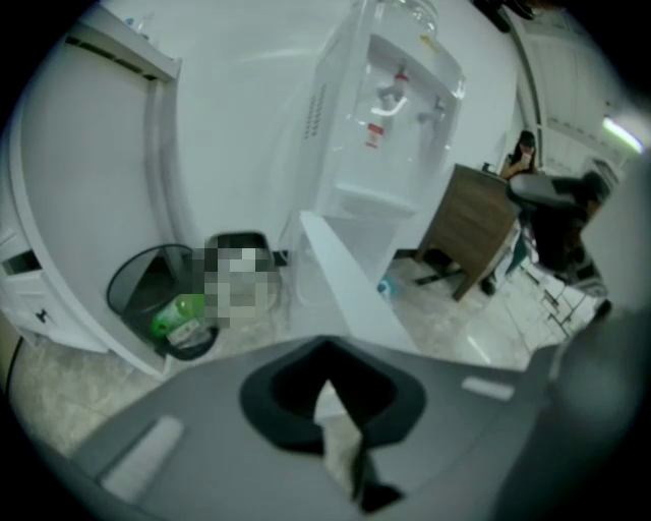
* **the spot at (437, 194) vs the spot at (222, 203) farther:** the spot at (437, 194)
* **distance the spot at (400, 276) to the spot at (437, 194):** 57 cm
* **farther of the spot at (400, 276) and the spot at (326, 342):** the spot at (400, 276)
* **camera-to-spot at (317, 164) distance:** 24 cm
* **the spot at (373, 172)–the spot at (326, 342) distance:** 31 cm
* **distance the spot at (317, 164) to the spot at (245, 127):** 38 cm
* **range to the spot at (245, 127):** 37 cm
